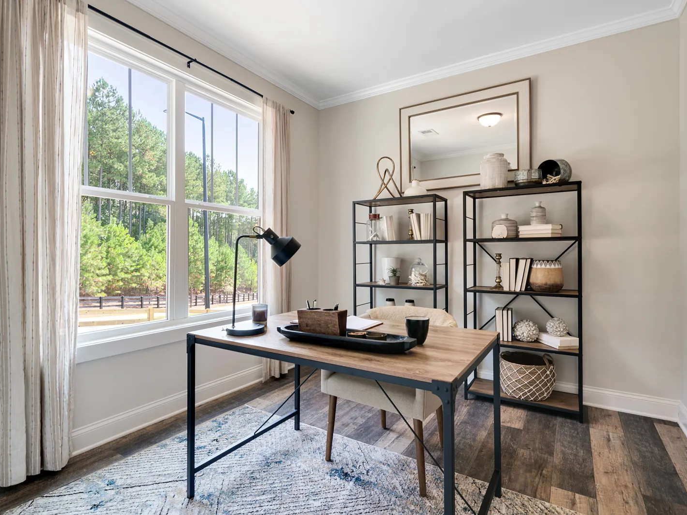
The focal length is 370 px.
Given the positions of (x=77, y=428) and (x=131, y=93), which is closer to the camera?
(x=77, y=428)

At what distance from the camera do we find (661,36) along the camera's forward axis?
2.57 meters

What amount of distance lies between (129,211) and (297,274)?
172cm

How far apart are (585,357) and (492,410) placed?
801 mm

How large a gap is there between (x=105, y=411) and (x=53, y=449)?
0.35m

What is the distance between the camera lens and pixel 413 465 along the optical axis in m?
1.98

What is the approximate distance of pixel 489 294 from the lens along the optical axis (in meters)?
3.14

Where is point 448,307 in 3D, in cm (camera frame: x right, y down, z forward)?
(93, 44, 332)

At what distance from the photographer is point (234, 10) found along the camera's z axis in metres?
2.53

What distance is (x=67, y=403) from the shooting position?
1.99 m

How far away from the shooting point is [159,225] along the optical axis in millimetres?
2637

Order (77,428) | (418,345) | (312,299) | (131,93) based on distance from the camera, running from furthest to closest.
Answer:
(312,299)
(131,93)
(77,428)
(418,345)

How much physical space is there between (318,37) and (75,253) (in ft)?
7.45

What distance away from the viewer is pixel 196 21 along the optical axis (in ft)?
8.76

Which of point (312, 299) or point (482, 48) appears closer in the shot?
point (482, 48)

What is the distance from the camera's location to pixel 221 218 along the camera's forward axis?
3106mm

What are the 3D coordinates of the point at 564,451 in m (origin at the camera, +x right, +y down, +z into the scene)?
(1.27, 1.11, 2.14)

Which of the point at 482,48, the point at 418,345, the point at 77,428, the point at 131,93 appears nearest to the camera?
the point at 418,345

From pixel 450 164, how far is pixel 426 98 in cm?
67

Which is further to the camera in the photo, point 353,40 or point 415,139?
point 415,139

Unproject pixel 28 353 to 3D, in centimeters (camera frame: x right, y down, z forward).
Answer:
(-157, 48, 183)

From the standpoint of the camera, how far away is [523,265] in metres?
2.78

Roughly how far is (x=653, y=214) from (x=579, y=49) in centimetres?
134
